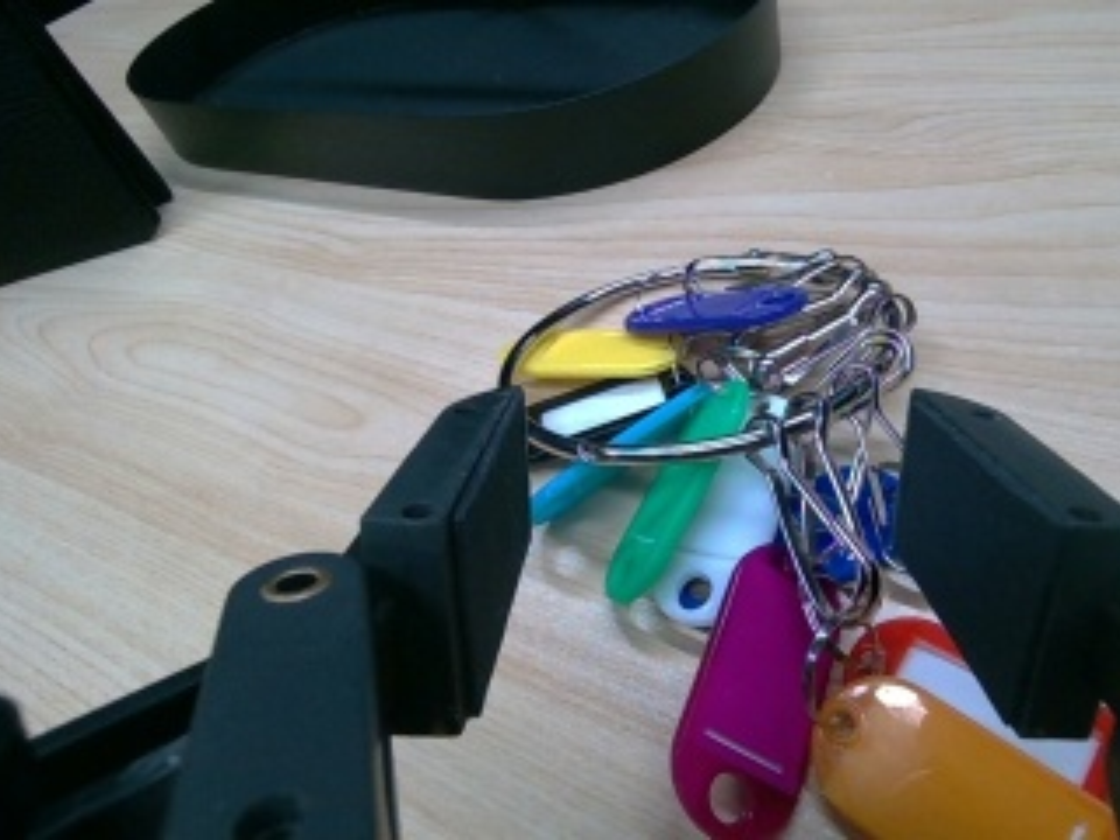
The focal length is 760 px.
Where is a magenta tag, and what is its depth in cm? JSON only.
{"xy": [740, 754], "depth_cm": 11.1}
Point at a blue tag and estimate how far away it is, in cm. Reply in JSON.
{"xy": [733, 309], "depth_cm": 17.2}
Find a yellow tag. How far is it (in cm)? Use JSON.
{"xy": [575, 355], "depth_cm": 18.2}
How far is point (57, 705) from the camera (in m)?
0.154
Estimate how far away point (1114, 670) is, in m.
0.070
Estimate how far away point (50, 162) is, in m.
0.261
